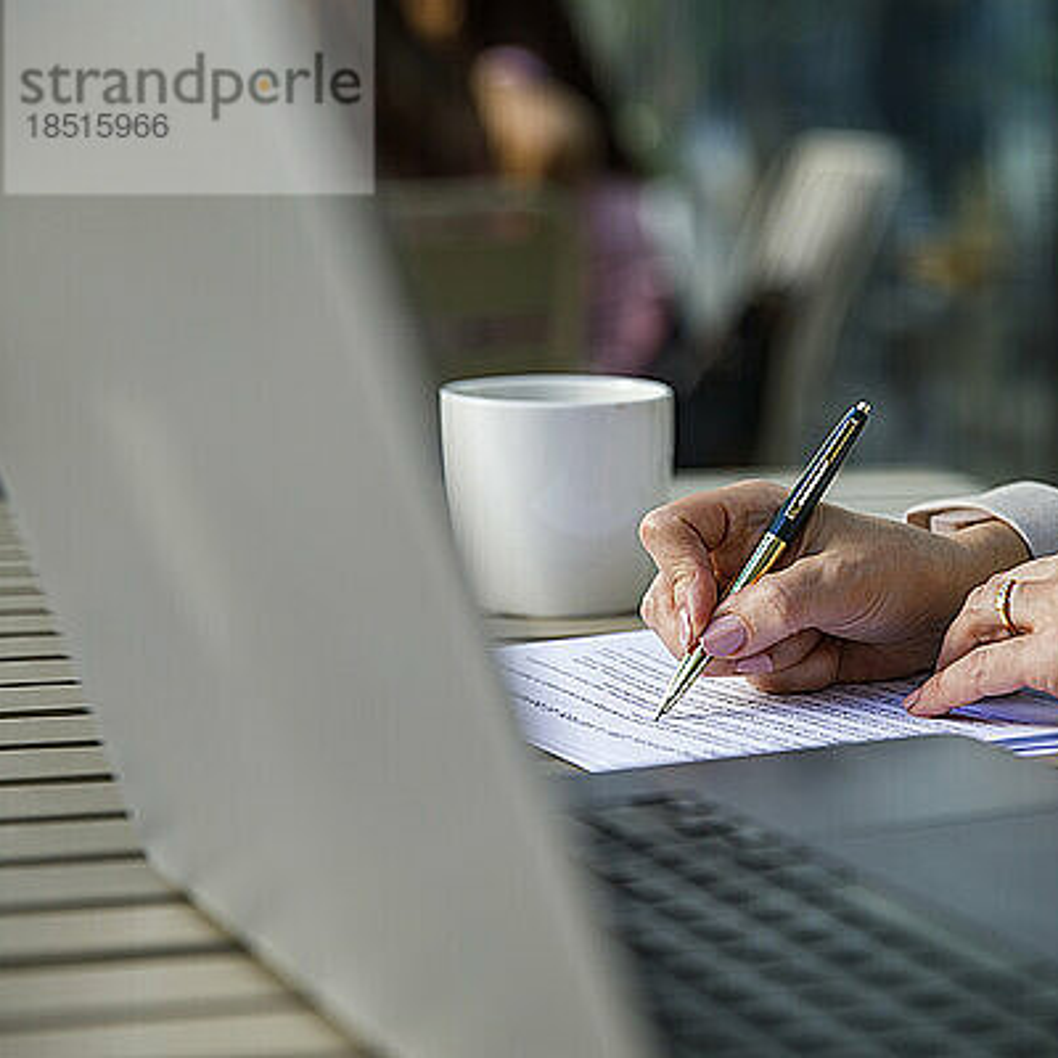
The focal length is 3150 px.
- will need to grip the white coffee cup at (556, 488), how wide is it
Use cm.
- 9.5cm.
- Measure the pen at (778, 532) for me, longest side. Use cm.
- 14.7cm.
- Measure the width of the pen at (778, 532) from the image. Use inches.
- 0.4in.
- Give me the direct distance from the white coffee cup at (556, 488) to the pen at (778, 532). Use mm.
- 166mm.
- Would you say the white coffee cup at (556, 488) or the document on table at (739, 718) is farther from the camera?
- The white coffee cup.
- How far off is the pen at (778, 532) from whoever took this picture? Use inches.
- 47.6in.
